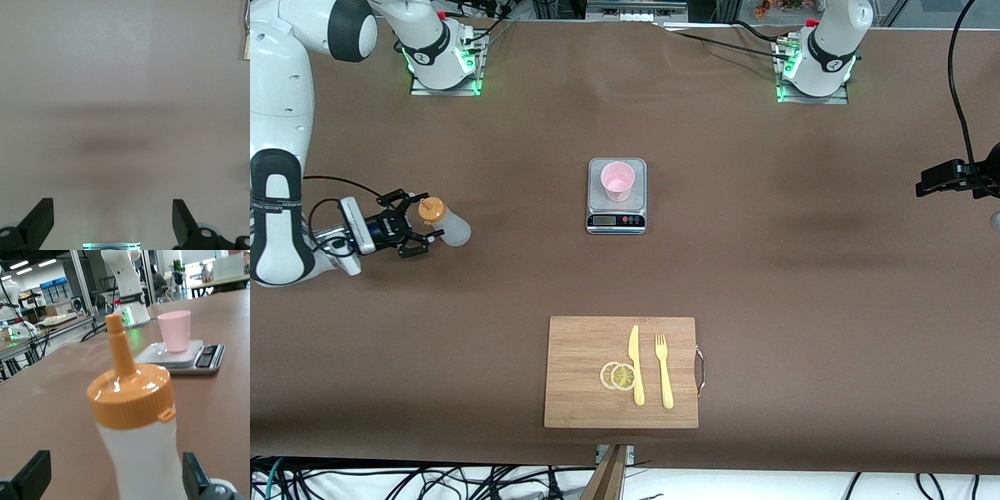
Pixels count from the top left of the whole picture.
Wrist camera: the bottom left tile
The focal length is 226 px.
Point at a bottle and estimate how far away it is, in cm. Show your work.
Location: (143, 461)
Endpoints: (95, 421), (175, 408)
Size in the image = √((175 − 95)² + (421 − 408)²) = 81 px
Real size ≈ 5.2 cm
Distance = focal length × real size / size in the image = 226 × 5.2 / 81 = 14.5 cm
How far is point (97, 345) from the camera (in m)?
0.928
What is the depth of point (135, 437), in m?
0.135
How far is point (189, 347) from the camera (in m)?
0.545
